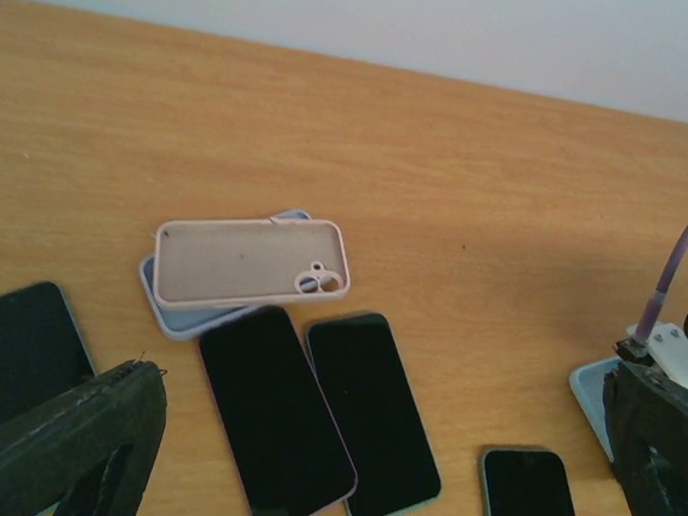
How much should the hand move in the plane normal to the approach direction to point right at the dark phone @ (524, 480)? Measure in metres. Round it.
0.10 metres to the right and 0.26 metres down.
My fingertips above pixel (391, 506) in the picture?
Yes.
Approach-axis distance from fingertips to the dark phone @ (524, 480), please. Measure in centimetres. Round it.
17 centimetres.
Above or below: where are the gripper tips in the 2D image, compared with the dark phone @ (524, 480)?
Above.
